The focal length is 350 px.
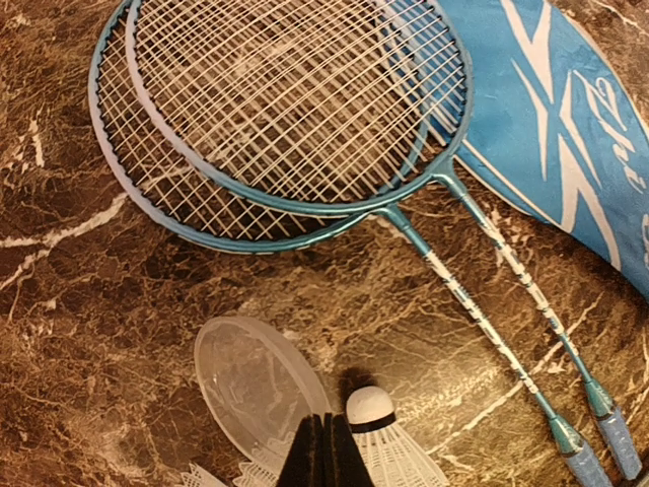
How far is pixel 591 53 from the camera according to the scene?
0.224 meters

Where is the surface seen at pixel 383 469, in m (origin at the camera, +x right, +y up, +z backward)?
(0.038, -0.125, -0.165)

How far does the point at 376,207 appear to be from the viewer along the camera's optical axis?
7.13 inches

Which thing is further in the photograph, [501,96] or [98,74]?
[501,96]

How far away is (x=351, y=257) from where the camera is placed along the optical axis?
200mm

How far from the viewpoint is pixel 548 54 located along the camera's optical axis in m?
0.223

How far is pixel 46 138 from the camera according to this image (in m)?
0.177

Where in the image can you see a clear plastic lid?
(254, 386)

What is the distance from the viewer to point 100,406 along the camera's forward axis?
0.171m

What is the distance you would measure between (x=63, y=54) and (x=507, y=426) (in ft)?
1.405

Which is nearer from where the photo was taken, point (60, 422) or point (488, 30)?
point (60, 422)

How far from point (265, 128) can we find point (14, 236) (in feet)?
0.597

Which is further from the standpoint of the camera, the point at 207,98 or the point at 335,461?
the point at 207,98

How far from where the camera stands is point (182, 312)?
18.4cm

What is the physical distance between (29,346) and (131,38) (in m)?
0.205

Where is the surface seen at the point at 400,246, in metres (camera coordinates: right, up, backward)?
(0.050, 0.000, -0.205)

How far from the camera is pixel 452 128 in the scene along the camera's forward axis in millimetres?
195

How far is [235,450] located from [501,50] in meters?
0.339
